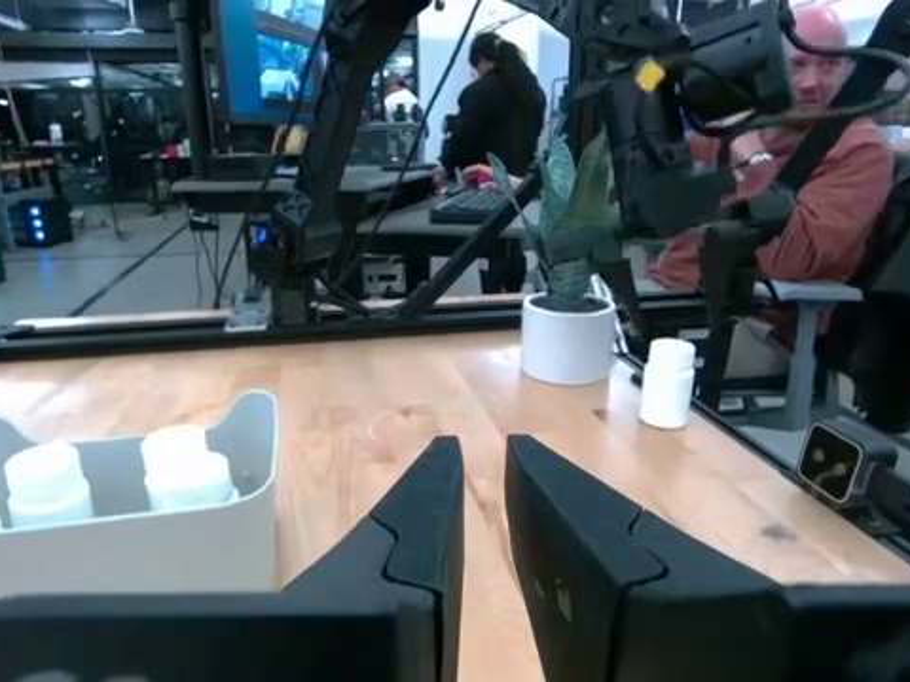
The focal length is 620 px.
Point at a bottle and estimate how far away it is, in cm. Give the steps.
Location: (668, 381)
Endpoints: (663, 427), (673, 340)
Size in the image = sqrt((673 - 663)^2 + (427 - 340)^2) = 88 px
Actual size: about 7.6 cm
Distance = focal length * actual size / size in the image = 620 * 7.6 / 88 = 53.5 cm
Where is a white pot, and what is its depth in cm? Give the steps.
Location: (565, 338)
Endpoints: (522, 338), (611, 343)
Size in the image = sqrt((611 - 522)^2 + (343 - 338)^2) = 89 px
Actual size: about 9.0 cm
Distance = focal length * actual size / size in the image = 620 * 9.0 / 89 = 62.7 cm
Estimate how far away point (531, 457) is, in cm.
9.4
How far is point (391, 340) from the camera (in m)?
0.77
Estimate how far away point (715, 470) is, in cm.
46.3
